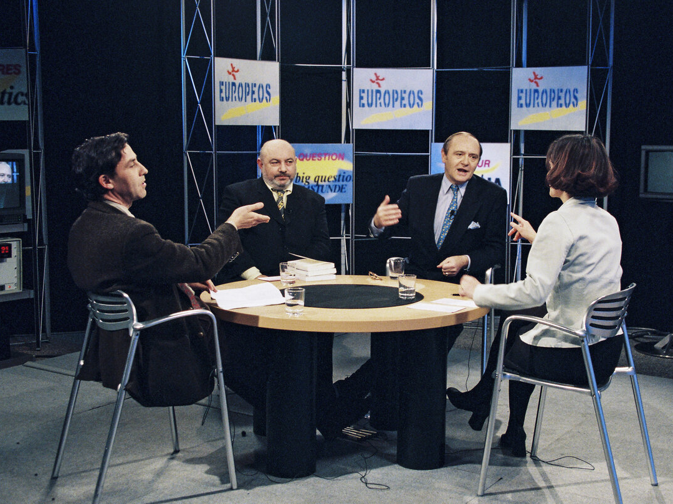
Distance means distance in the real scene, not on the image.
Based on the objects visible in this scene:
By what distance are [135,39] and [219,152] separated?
1143mm

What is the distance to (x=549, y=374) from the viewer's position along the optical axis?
2.73 m

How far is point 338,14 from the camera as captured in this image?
248 inches

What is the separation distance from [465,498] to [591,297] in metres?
0.95

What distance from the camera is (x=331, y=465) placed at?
3192mm

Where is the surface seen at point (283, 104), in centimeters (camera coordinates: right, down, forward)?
(-47, -132, 631)

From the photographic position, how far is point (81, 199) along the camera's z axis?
5.81 meters

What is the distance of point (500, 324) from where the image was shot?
3.51m

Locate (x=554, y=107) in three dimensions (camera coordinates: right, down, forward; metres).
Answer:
(1.76, -1.17, 5.68)

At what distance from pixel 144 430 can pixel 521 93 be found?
154 inches

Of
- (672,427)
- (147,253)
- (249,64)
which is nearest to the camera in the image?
(147,253)

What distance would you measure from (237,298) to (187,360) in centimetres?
44

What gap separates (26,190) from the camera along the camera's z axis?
536cm

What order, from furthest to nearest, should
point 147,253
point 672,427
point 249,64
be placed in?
point 249,64 → point 672,427 → point 147,253

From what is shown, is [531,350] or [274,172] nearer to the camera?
[531,350]

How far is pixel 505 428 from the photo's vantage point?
3723 mm

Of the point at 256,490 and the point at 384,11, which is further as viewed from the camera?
the point at 384,11

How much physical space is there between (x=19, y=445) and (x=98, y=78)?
328 centimetres

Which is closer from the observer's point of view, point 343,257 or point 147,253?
point 147,253

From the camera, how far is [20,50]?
5.41 metres

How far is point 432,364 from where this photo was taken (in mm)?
3042

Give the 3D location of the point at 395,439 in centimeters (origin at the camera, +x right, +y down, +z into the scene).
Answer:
(30, 94, 354)

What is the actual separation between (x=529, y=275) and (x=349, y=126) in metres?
3.84
